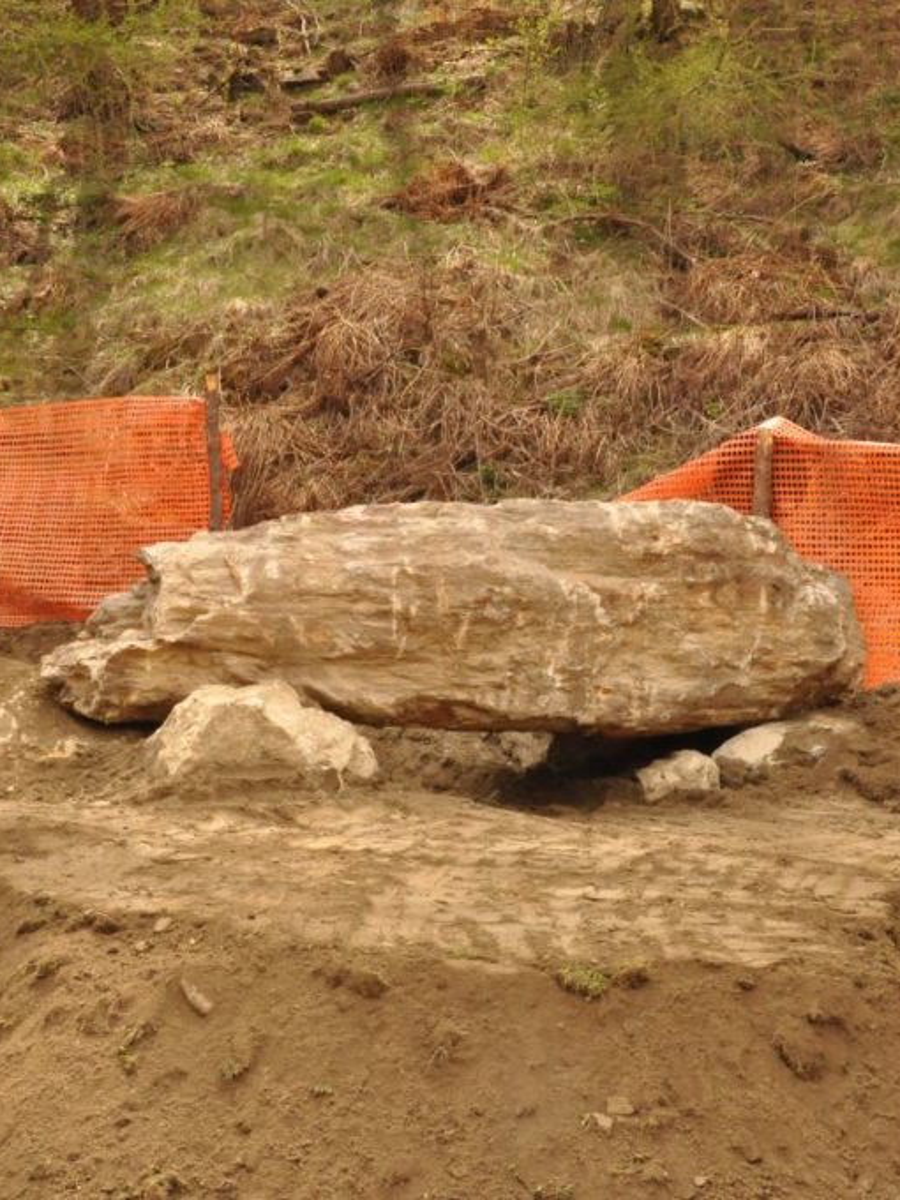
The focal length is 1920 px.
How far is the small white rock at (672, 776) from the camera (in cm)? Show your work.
Edges: (635, 780), (720, 769)
Actual size ≈ 33.6 cm
Size in the image = √((720 - 635)² + (780 - 769)²) = 86 px
Distance = focal length · actual size / size in the image = 1920 · 33.6 / 86 = 750.1 cm
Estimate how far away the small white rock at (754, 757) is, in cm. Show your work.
Edges: (711, 758), (789, 728)
Actual size ≈ 33.0 cm
Size in the image = √((789 - 711)² + (758 - 728)²) = 84 px
Distance = focal length · actual size / size in the image = 1920 · 33.0 / 84 = 754.3 cm
